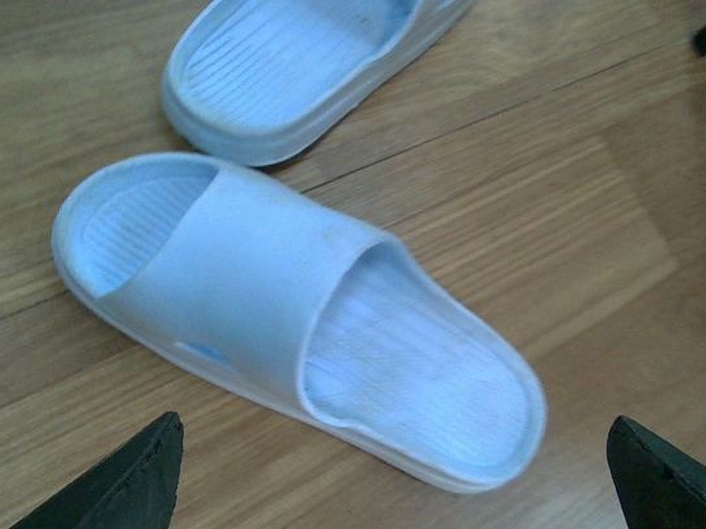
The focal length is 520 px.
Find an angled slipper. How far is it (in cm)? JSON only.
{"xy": [290, 309], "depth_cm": 18.1}
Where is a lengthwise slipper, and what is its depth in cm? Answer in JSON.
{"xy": [290, 64], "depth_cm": 26.0}
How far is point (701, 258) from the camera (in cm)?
34.3
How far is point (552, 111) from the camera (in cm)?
33.6
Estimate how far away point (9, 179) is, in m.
0.232
